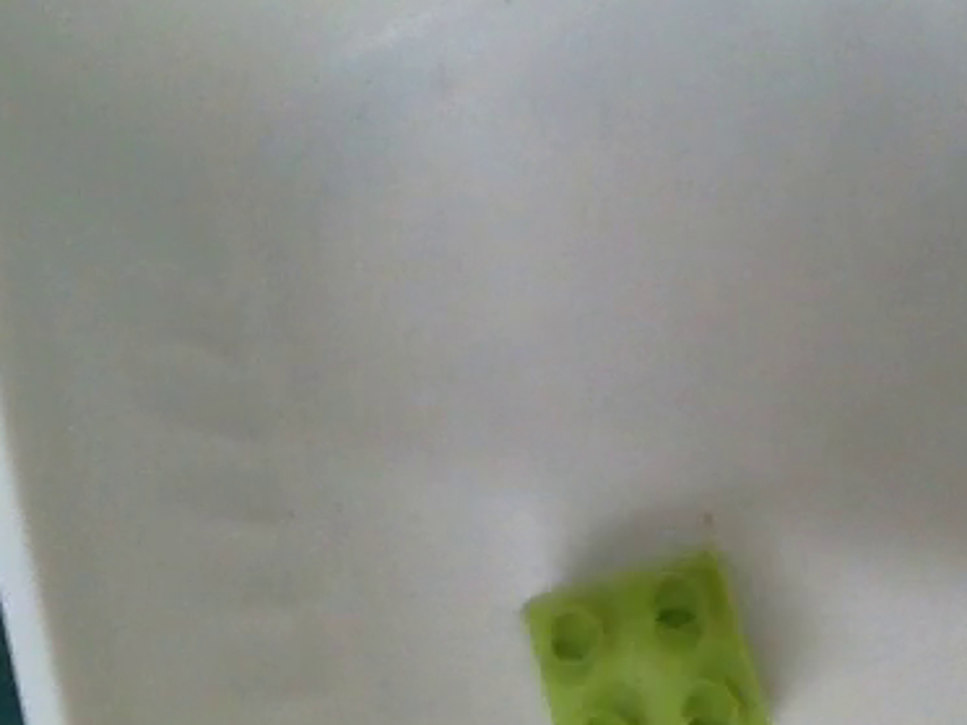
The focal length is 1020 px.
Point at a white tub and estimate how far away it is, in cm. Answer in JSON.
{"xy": [300, 235], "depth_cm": 19.1}
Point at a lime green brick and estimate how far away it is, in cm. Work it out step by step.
Position in the image: (648, 676)
Endpoints: (545, 704), (750, 645)
Size in the image = √((750 − 545)² + (704 − 645)²) = 213 px
Real size ≈ 3.1 cm
Distance from the camera = focal length × real size ÷ size in the image = 1020 × 3.1 ÷ 213 = 14.8 cm
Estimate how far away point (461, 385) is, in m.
0.184
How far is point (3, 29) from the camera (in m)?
0.141
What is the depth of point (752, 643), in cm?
17.0
